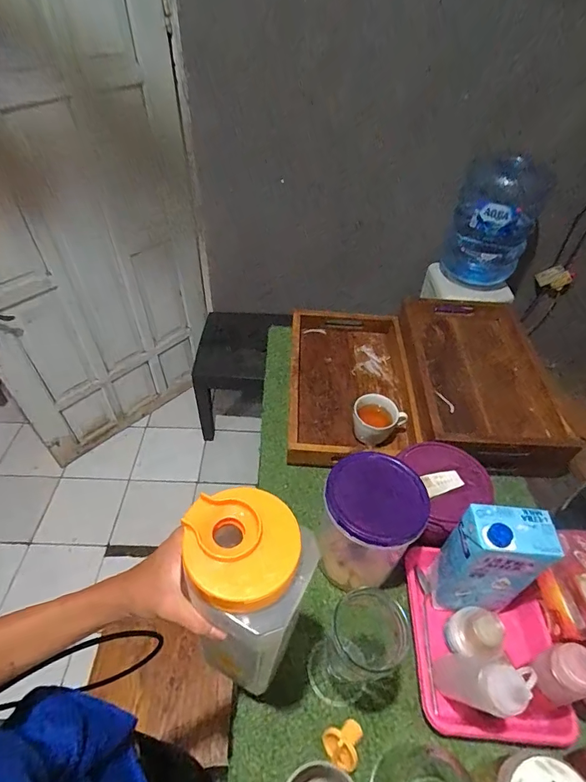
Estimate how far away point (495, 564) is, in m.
0.513
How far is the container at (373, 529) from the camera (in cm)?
59.8
